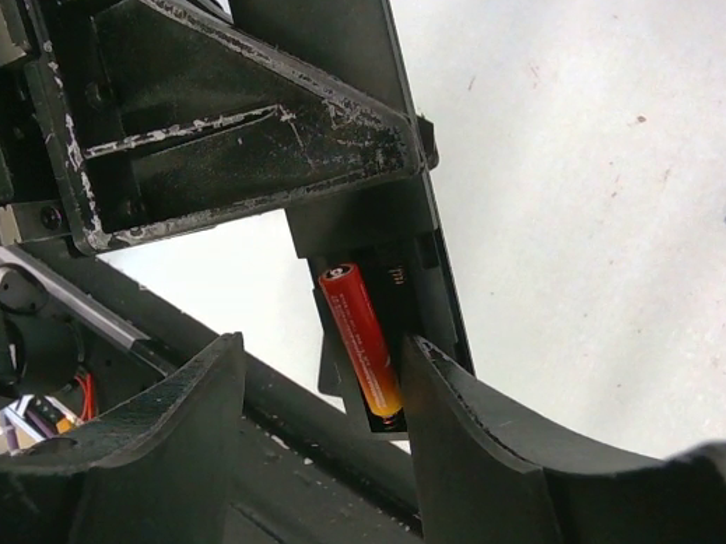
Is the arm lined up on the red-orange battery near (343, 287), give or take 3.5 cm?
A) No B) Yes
B
